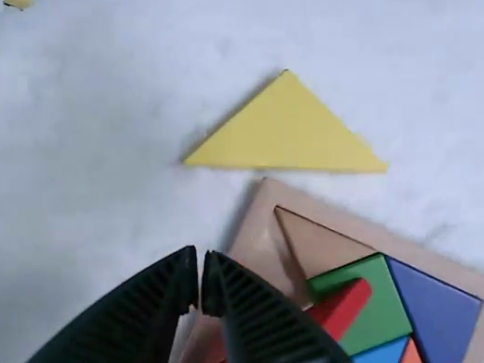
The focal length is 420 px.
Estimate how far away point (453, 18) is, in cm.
21.2
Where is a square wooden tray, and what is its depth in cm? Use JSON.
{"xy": [259, 239], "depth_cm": 18.7}
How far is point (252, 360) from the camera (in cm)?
8.3
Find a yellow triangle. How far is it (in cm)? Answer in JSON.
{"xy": [289, 133], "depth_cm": 18.9}
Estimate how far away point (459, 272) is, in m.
0.182
